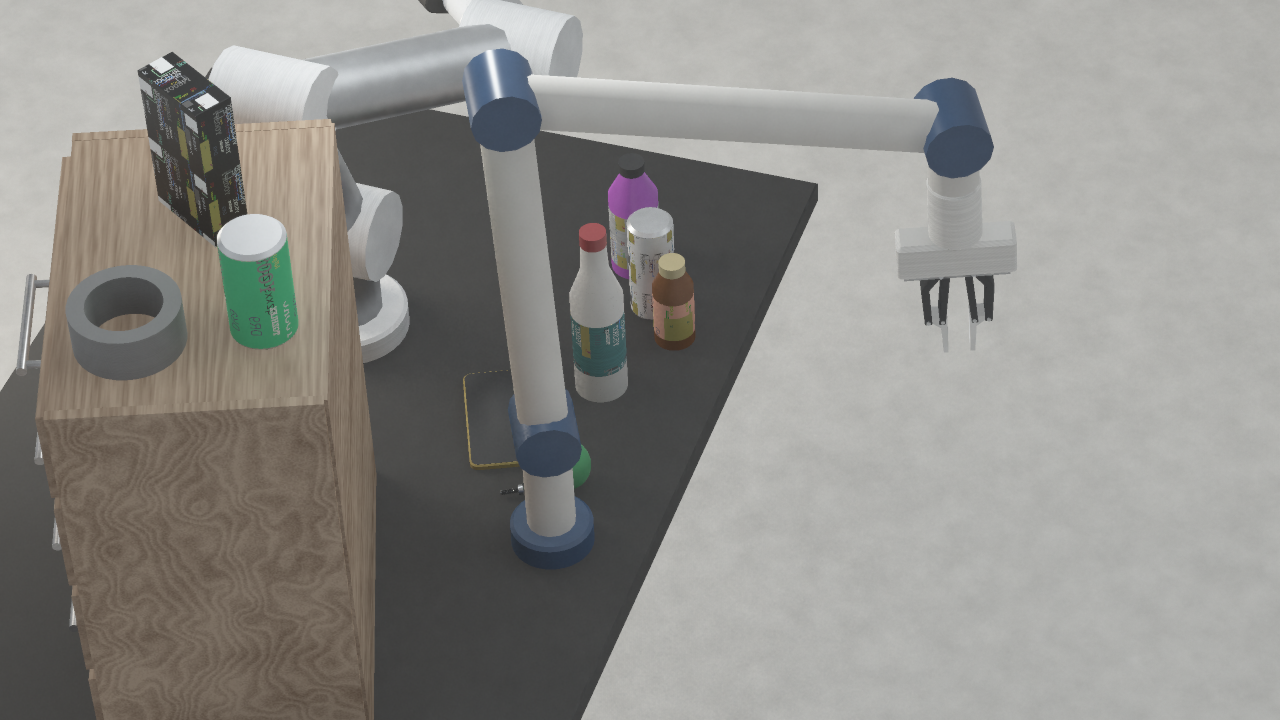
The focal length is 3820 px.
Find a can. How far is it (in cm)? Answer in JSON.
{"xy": [646, 254], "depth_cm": 433.9}
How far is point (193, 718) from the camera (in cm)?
389.7
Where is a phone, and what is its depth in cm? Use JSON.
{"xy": [489, 420], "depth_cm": 429.2}
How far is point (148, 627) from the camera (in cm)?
380.0
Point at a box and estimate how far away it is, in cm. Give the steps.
Location: (192, 145)
Edges: (179, 57), (210, 242)
Span in pixels = √((210 − 179)² + (242 − 57)²) = 188 px
True span ≈ 18.8 cm
Distance from the camera = focal length × true span ÷ span in pixels = 3820 × 18.8 ÷ 188 = 382.0 cm
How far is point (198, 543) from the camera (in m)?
3.721
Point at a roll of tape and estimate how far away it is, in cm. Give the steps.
Location: (129, 345)
Edges: (70, 333), (183, 311)
Span in pixels = √((183 − 70)² + (333 − 311)²) = 115 px
True span ≈ 10.8 cm
Distance from the camera = focal length × true span ÷ span in pixels = 3820 × 10.8 ÷ 115 = 358.7 cm
